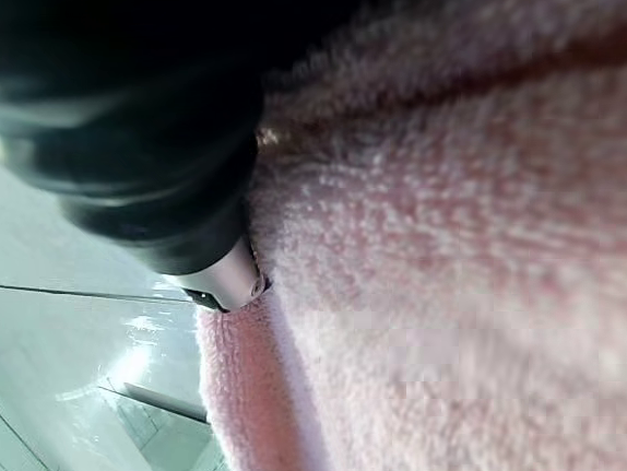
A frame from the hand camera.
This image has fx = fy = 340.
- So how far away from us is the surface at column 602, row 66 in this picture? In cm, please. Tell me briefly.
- Looks like 7.4 centimeters.
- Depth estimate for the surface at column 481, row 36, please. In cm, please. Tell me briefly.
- It's 7.9 centimeters away.
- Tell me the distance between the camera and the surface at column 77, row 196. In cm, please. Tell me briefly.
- Somewhere near 7.3 centimeters.
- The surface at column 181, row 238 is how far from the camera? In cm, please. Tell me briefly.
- Its depth is about 8.5 centimeters.
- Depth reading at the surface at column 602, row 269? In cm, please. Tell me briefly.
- About 8.7 centimeters from the camera.
